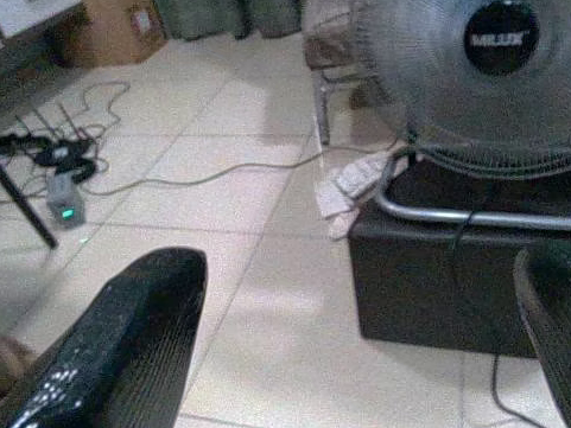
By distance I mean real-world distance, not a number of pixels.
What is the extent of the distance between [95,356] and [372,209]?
813 millimetres

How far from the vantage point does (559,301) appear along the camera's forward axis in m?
0.082

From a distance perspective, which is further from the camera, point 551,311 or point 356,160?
point 356,160

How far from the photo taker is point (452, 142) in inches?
29.42

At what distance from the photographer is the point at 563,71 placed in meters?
0.624

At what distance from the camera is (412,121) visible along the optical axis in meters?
0.748

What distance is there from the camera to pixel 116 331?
0.069 metres

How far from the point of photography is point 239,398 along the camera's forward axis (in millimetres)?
972

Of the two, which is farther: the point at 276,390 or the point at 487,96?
the point at 276,390

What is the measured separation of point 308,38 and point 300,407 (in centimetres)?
100.0

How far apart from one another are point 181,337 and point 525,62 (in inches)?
26.28

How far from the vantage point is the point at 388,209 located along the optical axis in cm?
82.7

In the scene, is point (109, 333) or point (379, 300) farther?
point (379, 300)

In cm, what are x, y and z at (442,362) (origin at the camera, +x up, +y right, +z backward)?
(-29.5, 31.1, -93.8)

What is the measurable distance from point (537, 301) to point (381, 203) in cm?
76.1

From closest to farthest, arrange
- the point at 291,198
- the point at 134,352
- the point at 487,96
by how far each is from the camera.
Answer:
1. the point at 134,352
2. the point at 487,96
3. the point at 291,198

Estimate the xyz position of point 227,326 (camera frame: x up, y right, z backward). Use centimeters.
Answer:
(-25.7, -13.1, -111.5)

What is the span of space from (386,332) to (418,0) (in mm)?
623

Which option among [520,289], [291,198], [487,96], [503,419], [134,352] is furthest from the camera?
[291,198]

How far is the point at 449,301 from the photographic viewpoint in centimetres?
86.2

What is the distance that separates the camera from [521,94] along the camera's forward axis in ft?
2.150

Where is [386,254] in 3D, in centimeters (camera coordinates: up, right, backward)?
(-7.0, 17.6, -83.2)

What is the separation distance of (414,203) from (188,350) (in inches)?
30.63
